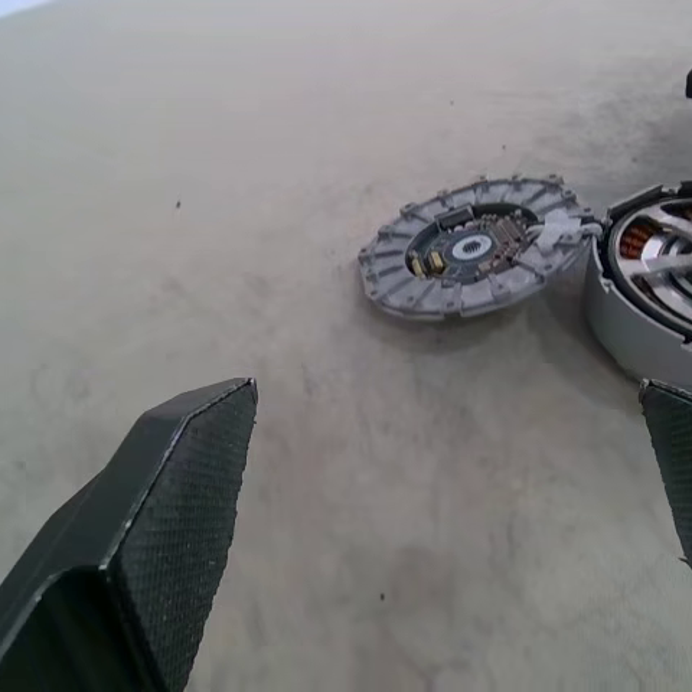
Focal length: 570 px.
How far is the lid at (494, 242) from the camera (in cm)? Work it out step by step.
True size: about 8.8 cm
Opposite edges: (364, 283), (589, 213)
Size in the image = sqrt((589 - 364)^2 + (283 - 213)^2) = 236 px
Depth = focal length * true size / size in the image = 570 * 8.8 / 236 = 21.3 cm
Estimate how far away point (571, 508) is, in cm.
16.8
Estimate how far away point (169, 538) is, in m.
0.068
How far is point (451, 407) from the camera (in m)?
0.196
